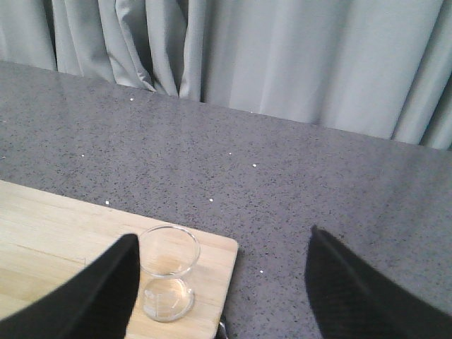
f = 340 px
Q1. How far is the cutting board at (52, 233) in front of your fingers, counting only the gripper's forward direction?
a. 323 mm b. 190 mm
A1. b. 190 mm

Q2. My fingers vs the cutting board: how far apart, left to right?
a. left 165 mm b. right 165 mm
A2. a. left 165 mm

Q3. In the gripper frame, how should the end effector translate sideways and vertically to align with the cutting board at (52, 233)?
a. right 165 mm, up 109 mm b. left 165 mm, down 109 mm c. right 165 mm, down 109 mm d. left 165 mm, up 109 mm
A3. b. left 165 mm, down 109 mm

